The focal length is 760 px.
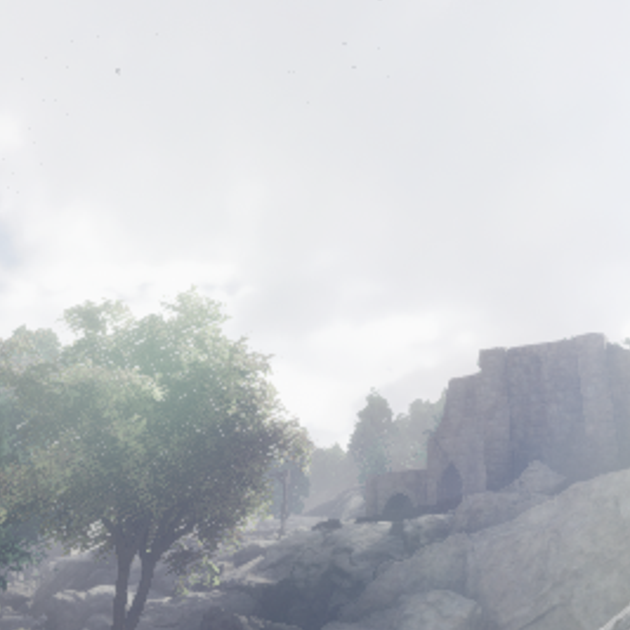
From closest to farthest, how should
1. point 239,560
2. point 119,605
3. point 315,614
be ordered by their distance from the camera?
point 119,605 < point 315,614 < point 239,560

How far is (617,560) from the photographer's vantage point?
2443 cm

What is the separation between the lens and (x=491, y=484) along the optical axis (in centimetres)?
3343

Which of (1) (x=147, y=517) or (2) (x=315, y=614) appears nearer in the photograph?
(1) (x=147, y=517)

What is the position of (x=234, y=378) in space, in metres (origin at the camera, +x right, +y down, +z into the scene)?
(-2.59, 2.20, 29.54)

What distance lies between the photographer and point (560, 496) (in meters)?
28.0

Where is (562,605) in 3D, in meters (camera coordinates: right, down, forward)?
(8.29, 9.40, 24.87)

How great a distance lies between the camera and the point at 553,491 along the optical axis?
29534mm

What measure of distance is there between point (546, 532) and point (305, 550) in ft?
46.2

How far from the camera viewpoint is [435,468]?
52909 millimetres

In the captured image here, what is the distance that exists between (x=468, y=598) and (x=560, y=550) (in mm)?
3877

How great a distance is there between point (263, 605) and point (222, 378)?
12046 mm

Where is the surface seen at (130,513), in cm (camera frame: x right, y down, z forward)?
(-605, 681, 2976)

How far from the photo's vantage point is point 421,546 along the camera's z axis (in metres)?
31.8

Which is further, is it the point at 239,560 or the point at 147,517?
the point at 239,560

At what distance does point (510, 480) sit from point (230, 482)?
11789 millimetres

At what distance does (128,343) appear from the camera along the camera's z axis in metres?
29.3

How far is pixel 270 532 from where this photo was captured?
6393cm

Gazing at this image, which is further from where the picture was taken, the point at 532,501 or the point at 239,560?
the point at 239,560

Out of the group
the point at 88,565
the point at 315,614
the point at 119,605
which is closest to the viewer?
the point at 119,605

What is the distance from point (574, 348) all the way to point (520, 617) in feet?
40.6

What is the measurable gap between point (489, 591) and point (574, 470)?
725 centimetres

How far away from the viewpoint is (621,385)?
31.7 metres
